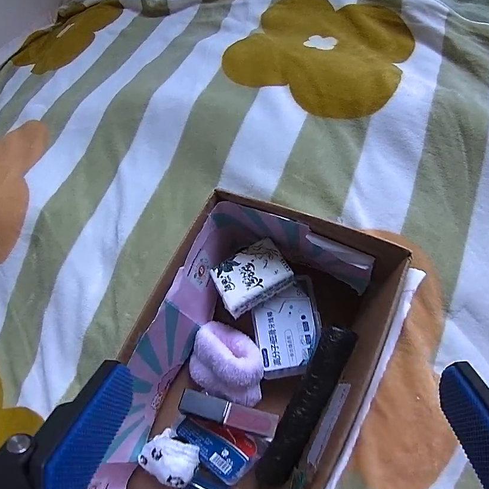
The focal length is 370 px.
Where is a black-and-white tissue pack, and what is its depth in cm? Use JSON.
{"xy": [252, 276], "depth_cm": 29.8}
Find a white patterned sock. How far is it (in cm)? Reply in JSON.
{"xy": [170, 460], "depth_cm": 24.2}
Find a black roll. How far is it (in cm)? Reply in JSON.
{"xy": [310, 421], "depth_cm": 25.8}
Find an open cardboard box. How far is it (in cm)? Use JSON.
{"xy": [379, 308], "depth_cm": 26.2}
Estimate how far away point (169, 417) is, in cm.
30.4
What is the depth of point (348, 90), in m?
0.38
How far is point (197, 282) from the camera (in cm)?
29.4
